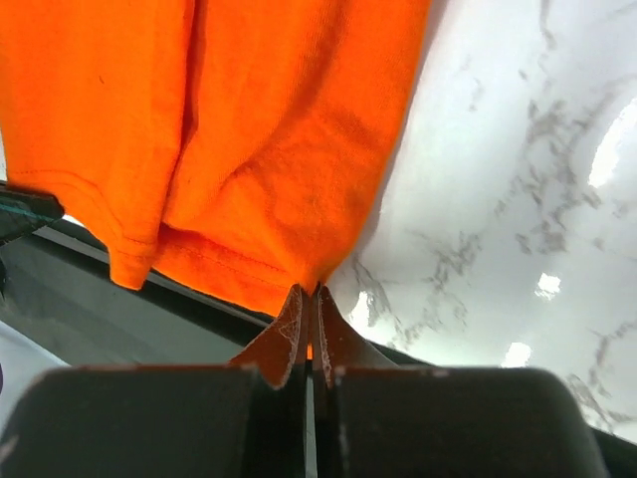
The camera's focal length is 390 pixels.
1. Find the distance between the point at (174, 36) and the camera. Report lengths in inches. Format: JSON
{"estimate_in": 5.1}
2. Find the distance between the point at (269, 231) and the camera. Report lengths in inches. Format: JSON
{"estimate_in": 5.6}
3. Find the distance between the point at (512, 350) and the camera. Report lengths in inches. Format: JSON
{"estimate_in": 5.1}
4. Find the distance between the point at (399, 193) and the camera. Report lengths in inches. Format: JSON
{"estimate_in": 5.0}
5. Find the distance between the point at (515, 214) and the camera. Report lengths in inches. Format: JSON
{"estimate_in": 4.4}
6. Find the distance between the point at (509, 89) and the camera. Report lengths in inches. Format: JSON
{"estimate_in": 3.9}
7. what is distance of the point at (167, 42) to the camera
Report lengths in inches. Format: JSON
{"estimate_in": 5.1}
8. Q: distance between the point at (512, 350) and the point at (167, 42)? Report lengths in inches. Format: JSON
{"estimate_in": 6.1}
